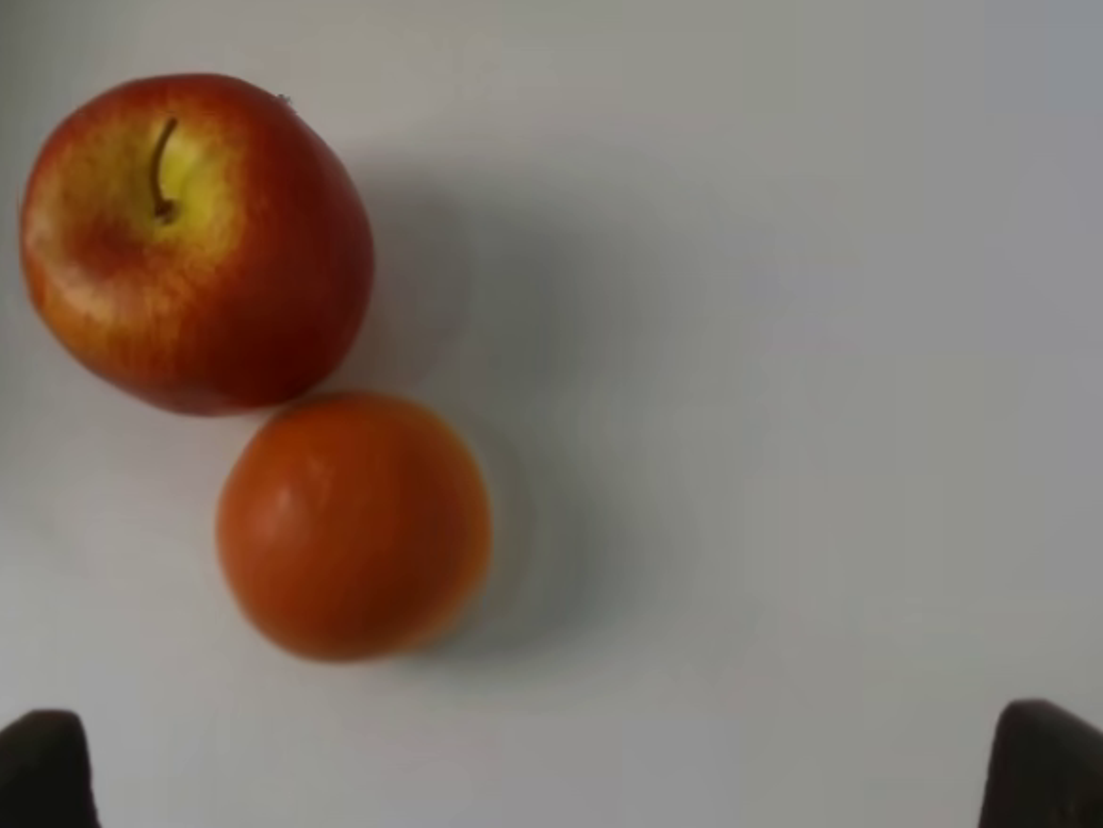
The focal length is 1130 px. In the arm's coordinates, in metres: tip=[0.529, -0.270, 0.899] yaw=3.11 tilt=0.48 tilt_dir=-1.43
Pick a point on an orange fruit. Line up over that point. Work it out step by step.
Orange fruit: at (353, 515)
Going straight down, the gripper lands at: (576, 625)
Gap right in the image ≈ -0.048 m
Gap up in the image ≈ 0.028 m
Image right, in the arm's axes = (cos(yaw), sin(yaw)) = (cos(3.11), sin(3.11)) = (-1.000, 0.032)
Image up, in the arm's axes = (-sin(yaw), cos(yaw)) = (-0.032, -1.000)
Move = gap right * image right + gap up * image up = -0.048 * (-1.000, 0.032) + 0.028 * (-0.032, -1.000) = (0.047, -0.030) m
Goal = tip + move = (0.529, -0.270) + (0.047, -0.030) = (0.576, -0.300) m
Distance to move = sqrt(0.047^2 + (-0.030)^2) = 0.056 m
Already lined up (within 0.02 m)? 0.056 >= 0.02, so no
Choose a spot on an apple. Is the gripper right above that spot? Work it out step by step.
Apple: at (197, 232)
Going straight down, the gripper lands at: (576, 625)
Gap right in the image ≈ -0.080 m
Gap up in the image ≈ 0.089 m
Image right, in the arm's axes = (cos(yaw), sin(yaw)) = (cos(3.11), sin(3.11)) = (-1.000, 0.032)
Image up, in the arm's axes = (-sin(yaw), cos(yaw)) = (-0.032, -1.000)
Move = gap right * image right + gap up * image up = -0.080 * (-1.000, 0.032) + 0.089 * (-0.032, -1.000) = (0.077, -0.092) m
Goal = tip + move = (0.529, -0.270) + (0.077, -0.092) = (0.606, -0.362) m
Distance to move = sqrt(0.077^2 + (-0.092)^2) = 0.120 m
Lined up (within 0.02 m)? 0.120 >= 0.02, so no
